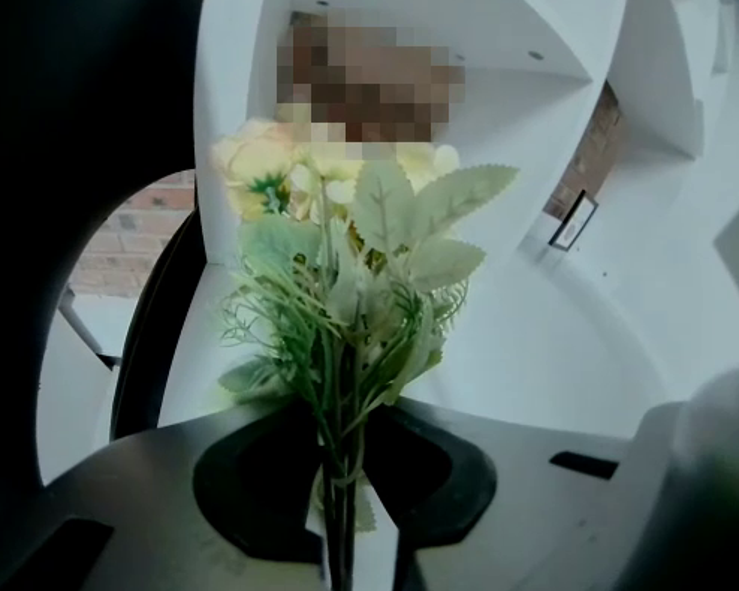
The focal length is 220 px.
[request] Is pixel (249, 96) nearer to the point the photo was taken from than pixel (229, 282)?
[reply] yes
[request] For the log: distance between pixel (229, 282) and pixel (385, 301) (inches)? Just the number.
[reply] 4.4
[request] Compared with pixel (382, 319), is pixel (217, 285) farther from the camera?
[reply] yes
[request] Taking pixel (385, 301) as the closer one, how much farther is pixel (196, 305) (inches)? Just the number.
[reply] 1.1
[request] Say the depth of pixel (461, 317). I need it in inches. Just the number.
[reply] 7.6
